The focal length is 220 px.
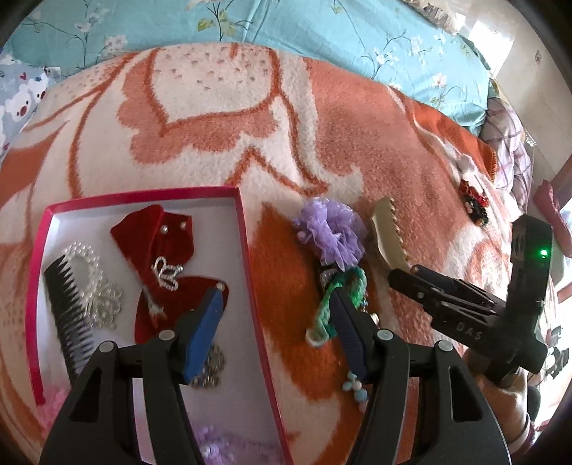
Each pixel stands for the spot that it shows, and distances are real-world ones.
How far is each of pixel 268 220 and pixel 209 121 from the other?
150 millimetres

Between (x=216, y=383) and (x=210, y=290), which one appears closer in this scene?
(x=210, y=290)

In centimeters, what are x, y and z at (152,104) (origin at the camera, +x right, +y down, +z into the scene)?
(-16.6, -17.6, 22.8)

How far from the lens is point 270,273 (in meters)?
0.194

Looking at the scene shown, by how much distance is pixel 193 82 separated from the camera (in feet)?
0.834

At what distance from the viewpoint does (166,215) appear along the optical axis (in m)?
0.181

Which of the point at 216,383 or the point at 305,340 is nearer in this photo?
the point at 216,383

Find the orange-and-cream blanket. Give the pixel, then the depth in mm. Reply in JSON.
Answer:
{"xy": [222, 107], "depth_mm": 258}

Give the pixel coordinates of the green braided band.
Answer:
[325, 316]

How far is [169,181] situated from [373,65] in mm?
452

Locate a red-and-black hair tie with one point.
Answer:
(474, 204)

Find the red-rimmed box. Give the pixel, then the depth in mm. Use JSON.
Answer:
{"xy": [236, 250], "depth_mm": 186}

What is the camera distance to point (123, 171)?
0.637ft

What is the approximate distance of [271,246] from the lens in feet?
0.677

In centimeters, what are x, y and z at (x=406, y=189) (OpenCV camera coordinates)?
(19.2, -6.6, 27.7)

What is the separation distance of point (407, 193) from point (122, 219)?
0.353 metres

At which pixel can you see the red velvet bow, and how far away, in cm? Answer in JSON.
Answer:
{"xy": [161, 257], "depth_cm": 15.7}

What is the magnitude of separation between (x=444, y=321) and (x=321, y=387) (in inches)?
4.57

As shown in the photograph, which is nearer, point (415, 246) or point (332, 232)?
point (332, 232)

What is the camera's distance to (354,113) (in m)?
0.320

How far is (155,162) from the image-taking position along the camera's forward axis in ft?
0.680

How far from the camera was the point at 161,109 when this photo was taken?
9.05 inches
